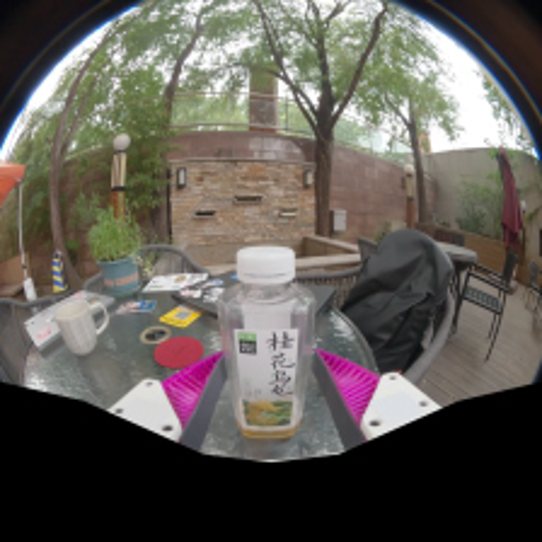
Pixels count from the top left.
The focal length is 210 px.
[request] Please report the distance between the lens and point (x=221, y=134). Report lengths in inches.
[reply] 109
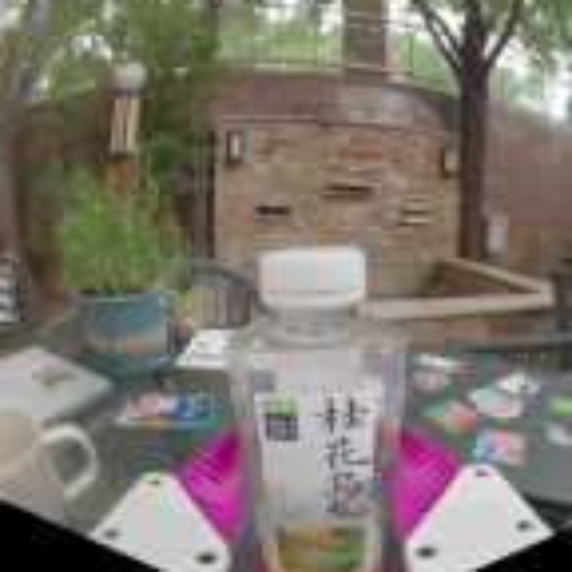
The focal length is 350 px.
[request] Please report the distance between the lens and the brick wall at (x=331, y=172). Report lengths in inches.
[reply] 118
